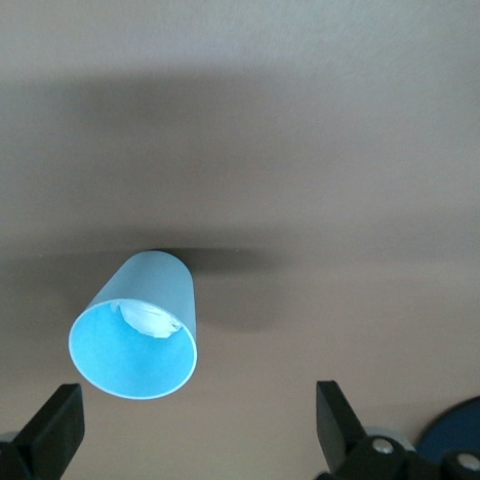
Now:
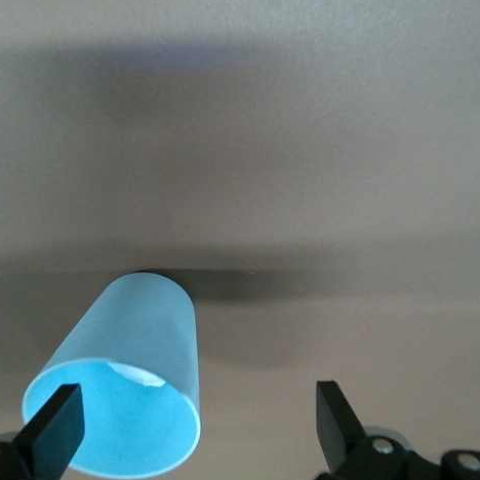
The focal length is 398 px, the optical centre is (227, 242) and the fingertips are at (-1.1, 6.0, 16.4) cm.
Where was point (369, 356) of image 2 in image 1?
[339, 316]
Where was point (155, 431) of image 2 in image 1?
[162, 368]
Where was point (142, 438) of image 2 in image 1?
[151, 373]
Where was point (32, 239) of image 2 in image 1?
[66, 226]
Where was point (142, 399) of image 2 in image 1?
[152, 347]
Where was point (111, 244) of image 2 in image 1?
[127, 229]
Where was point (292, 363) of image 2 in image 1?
[275, 324]
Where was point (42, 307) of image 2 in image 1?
[72, 280]
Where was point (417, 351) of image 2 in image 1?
[379, 311]
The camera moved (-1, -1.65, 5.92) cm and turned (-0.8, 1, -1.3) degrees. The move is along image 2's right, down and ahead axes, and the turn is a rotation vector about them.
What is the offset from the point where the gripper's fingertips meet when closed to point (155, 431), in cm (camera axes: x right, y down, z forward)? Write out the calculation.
Match in image 1: (162, 368)
Lens distortion: small
Without the rotation = (162, 368) rotated by (0.8, -1, 1.3) degrees = (152, 361)
Parallax in y = 361 − 431 = -70 px
Pixels from centre = 361 − 242 = 119 px
Depth = (focal length × move down − pixels from centre × move ahead) ÷ parallax = (398 × (-1.65) − 119 × 5.92) ÷ (-70) = (-656.7 − 704.48) ÷ (-70) = -1361.18 ÷ (-70) = 19.4 cm
Right of the camera = (x − centre x) × depth ÷ focal length = (155 − 227) × 19.4 ÷ 398 = -3.5 cm
Down from the camera = (y − centre y) × depth ÷ focal length = (431 − 242) × 19.4 ÷ 398 = 9.2 cm
From the fingertips = (right, down, depth) − fingertips = (-3.5, 9.2, 19.4) − (-1.1, 6.0, 16.4) = (-2.4, 3.2, 3.0) cm
Between the fingers? no
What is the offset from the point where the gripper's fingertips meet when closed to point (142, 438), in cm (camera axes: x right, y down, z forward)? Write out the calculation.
Match in image 1: (151, 373)
Lens distortion: small
Without the rotation = (151, 373) rotated by (0.8, -1, 1.3) degrees = (141, 365)
Parallax in y = 365 − 438 = -73 px
Pixels from centre = 365 − 242 = 123 px
Depth = (focal length × move down − pixels from centre × move ahead) ÷ parallax = (398 × (-1.65) − 123 × 5.92) ÷ (-73) = (-656.7 − 728.16) ÷ (-73) = -1384.86 ÷ (-73) = 19.0 cm
Right of the camera = (x − centre x) × depth ÷ focal length = (142 − 227) × 19.0 ÷ 398 = -4.1 cm
Down from the camera = (y − centre y) × depth ÷ focal length = (438 − 242) × 19.0 ÷ 398 = 9.4 cm
From the fingertips = (right, down, depth) − fingertips = (-4.1, 9.4, 19.0) − (-1.1, 6.0, 16.4) = (-3.0, 3.4, 2.6) cm
Between the fingers? no
